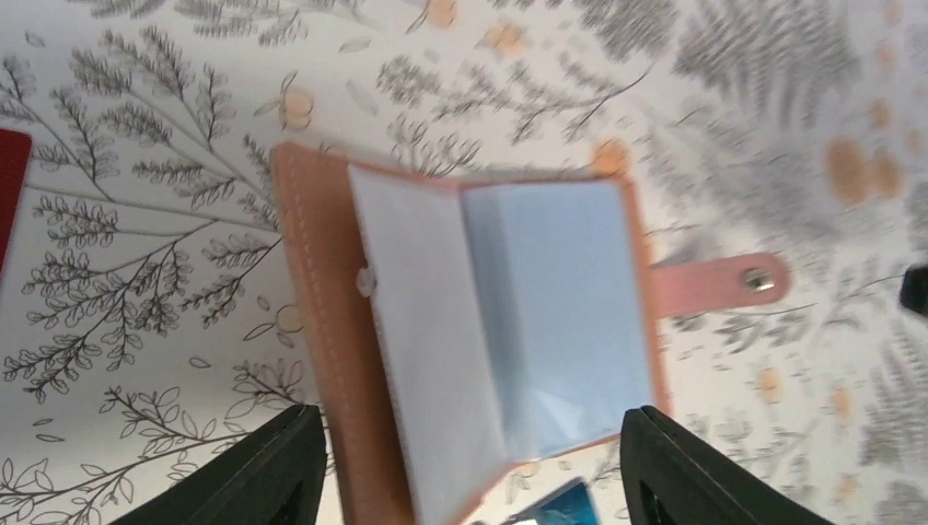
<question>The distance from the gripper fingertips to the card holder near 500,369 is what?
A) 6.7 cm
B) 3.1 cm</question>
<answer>A</answer>
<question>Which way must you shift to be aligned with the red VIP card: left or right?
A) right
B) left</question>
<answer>B</answer>
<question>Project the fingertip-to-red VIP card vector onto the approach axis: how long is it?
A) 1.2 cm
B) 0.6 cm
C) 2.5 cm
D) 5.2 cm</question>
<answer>D</answer>
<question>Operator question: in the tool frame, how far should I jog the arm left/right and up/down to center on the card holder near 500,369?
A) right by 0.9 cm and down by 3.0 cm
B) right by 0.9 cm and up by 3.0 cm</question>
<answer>A</answer>
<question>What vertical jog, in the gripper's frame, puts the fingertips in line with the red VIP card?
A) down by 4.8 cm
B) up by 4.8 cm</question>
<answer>B</answer>
